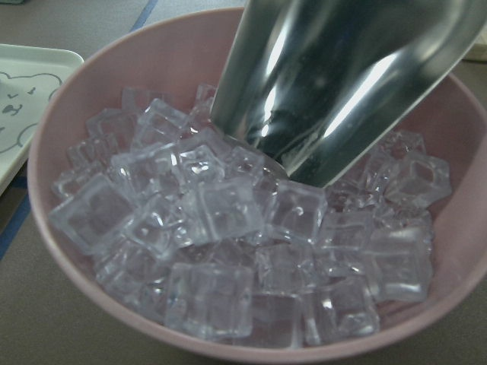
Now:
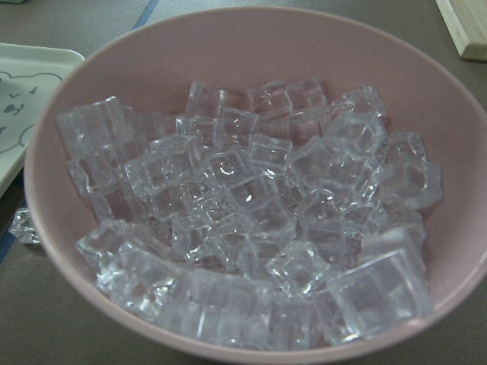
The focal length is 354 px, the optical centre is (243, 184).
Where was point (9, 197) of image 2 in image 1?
[8, 196]
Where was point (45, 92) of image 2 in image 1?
[43, 92]
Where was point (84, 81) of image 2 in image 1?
[82, 81]
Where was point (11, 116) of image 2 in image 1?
[9, 117]
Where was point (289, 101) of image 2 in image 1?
hidden
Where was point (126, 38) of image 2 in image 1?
[124, 38]
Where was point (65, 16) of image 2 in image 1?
[64, 16]
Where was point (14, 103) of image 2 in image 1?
[13, 104]
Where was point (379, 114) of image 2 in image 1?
hidden
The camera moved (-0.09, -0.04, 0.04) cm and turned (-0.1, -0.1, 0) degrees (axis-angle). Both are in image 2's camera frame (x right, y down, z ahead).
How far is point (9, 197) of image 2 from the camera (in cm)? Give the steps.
Same point in image 1: (8, 196)
Lens distortion: small
With the camera's turn undone = (8, 196) rotated by (0.1, 0.1, 0) degrees = (9, 195)
Disparity in y = 195 - 197 = -2 px, too small to triangulate
Depth by eye: about 24.8 cm
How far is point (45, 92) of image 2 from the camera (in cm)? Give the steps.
Same point in image 1: (43, 92)
Lens distortion: small
With the camera's turn undone = (43, 92) rotated by (0.1, 0.1, 0) degrees = (44, 91)
Disparity in x = 44 - 45 = -1 px, too small to triangulate
Depth by eye: about 31.5 cm
